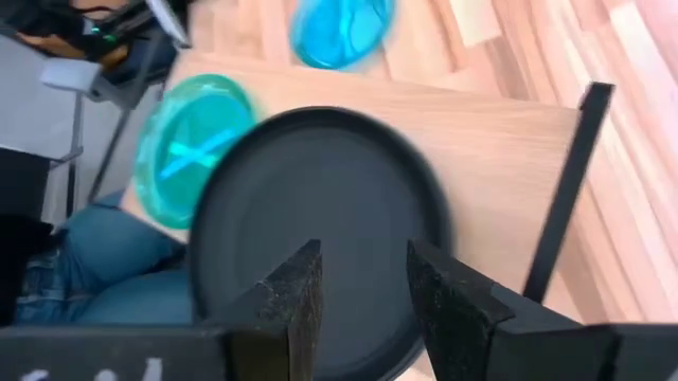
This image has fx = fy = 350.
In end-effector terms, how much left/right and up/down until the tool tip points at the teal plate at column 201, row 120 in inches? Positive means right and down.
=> (-5.8, -0.1)
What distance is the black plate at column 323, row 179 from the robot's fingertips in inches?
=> 6.3
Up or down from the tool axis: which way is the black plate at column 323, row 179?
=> down
